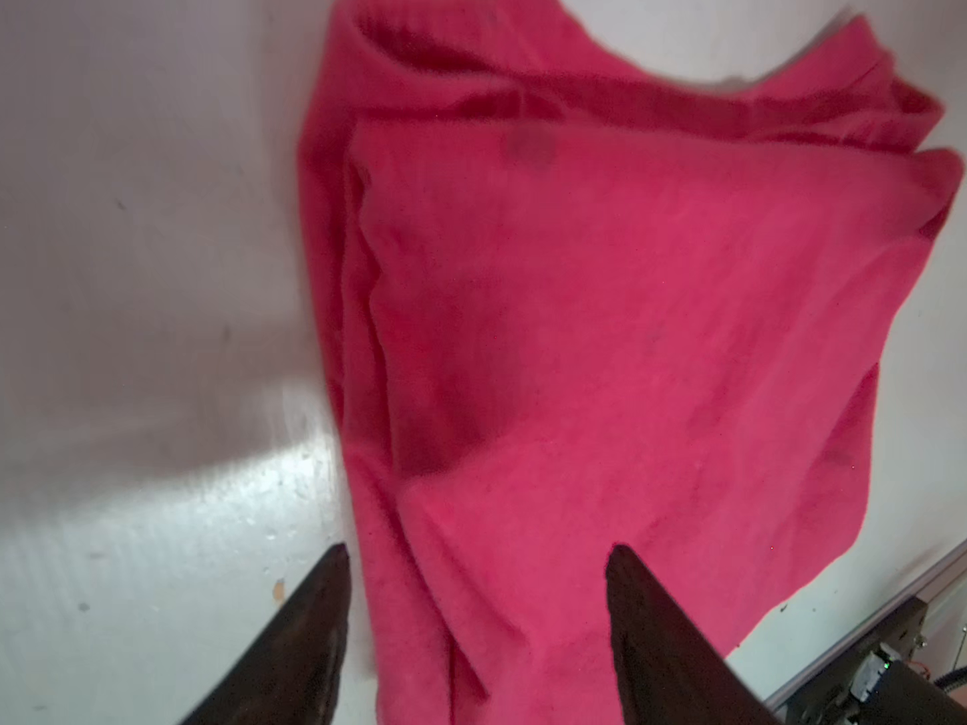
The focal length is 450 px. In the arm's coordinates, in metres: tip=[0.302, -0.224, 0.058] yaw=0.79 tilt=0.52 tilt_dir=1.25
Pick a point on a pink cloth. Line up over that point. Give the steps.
Pink cloth: pixel (615, 263)
Spot straight below the gripper: (425, 503)
Offset right in the picture ≈ 0.049 m
Offset up in the picture ≈ 0.057 m
Picture right, in the arm's axes = (cos(yaw), sin(yaw)) = (cos(0.79), sin(0.79)) = (0.704, 0.710)
Picture up, in the arm's axes = (-sin(yaw), cos(yaw)) = (-0.710, 0.704)
Move = offset right · picture right + offset up · picture up = 0.049 · (0.704, 0.710) + 0.057 · (-0.710, 0.704) = (-0.006, 0.075) m
Target = tip + move = (0.302, -0.224) + (-0.006, 0.075) = (0.296, -0.149) m
Distance to move = √((-0.006)² + 0.075²) = 0.075 m
Lined up before the move (within 0.02 m)? 0.075 ≥ 0.02, so no
